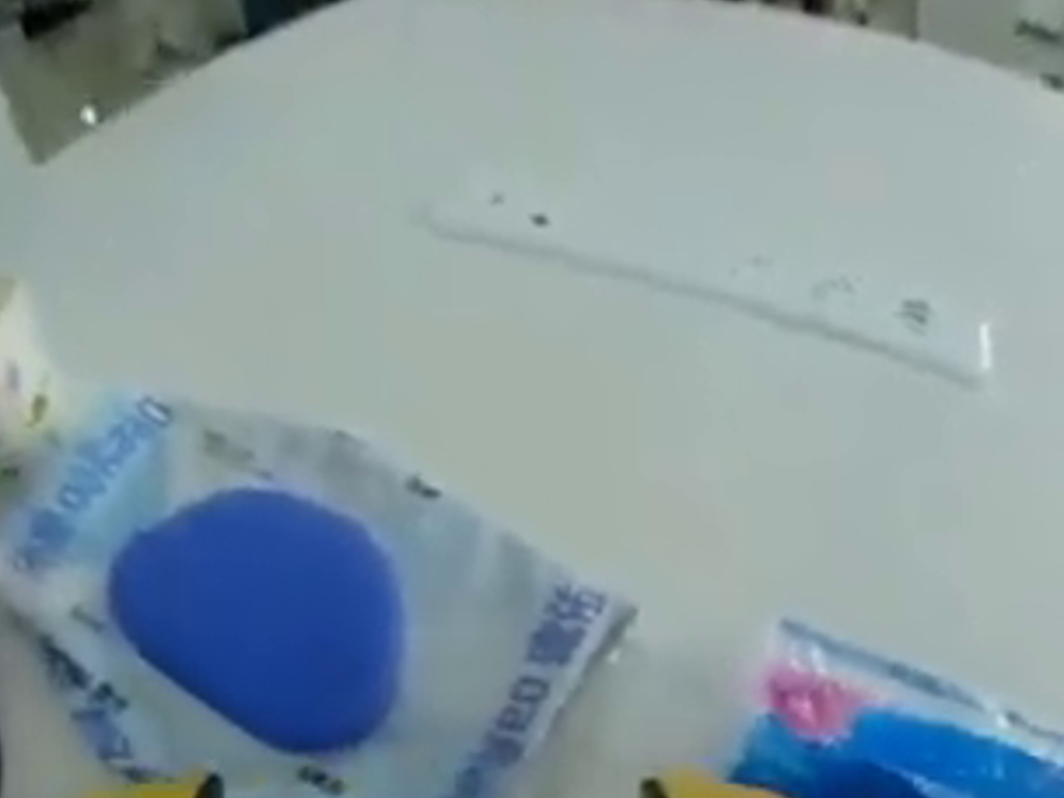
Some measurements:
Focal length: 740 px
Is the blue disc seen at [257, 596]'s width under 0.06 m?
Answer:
no
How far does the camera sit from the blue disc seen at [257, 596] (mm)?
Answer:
226 mm
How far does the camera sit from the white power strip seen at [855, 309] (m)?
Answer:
0.298 m
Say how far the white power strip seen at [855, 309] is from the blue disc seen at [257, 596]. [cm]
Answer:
28.5 cm
